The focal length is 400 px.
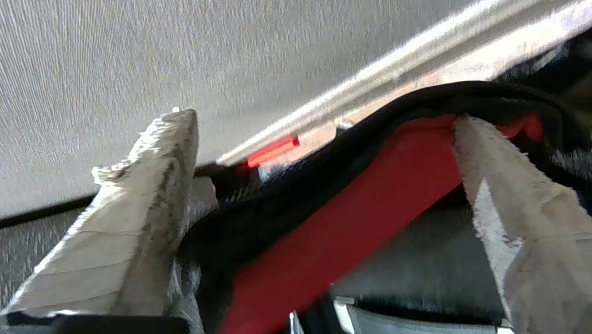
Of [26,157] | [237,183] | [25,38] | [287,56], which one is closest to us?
[25,38]

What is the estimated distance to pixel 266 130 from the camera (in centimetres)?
53.6

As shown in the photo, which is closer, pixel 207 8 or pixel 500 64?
pixel 207 8

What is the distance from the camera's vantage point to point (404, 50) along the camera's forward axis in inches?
12.23

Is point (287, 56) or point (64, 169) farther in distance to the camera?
point (64, 169)

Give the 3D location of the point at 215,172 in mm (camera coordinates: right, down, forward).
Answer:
(-144, 10, 729)

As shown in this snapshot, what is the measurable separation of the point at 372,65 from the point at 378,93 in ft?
0.232

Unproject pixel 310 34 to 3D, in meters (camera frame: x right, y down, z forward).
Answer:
(0.008, -0.072, 0.216)

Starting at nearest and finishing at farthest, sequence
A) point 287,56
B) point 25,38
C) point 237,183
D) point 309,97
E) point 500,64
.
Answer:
point 25,38, point 287,56, point 500,64, point 309,97, point 237,183

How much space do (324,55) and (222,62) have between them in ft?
0.259

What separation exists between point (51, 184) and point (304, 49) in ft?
1.054

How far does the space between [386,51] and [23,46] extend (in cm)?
24.3

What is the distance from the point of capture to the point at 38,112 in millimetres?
201

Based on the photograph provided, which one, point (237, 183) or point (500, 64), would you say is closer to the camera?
point (500, 64)

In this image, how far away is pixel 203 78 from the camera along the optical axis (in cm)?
23.2

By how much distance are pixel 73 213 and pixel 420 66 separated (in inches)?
20.71

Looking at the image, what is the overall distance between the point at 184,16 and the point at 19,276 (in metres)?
0.537

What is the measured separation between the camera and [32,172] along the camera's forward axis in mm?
328

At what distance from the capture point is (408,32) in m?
0.275

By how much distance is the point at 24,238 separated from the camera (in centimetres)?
54.5

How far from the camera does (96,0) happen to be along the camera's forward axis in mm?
123

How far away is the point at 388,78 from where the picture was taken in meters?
0.356

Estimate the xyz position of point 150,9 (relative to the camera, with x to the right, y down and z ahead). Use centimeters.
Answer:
(-5.1, -5.5, 13.8)
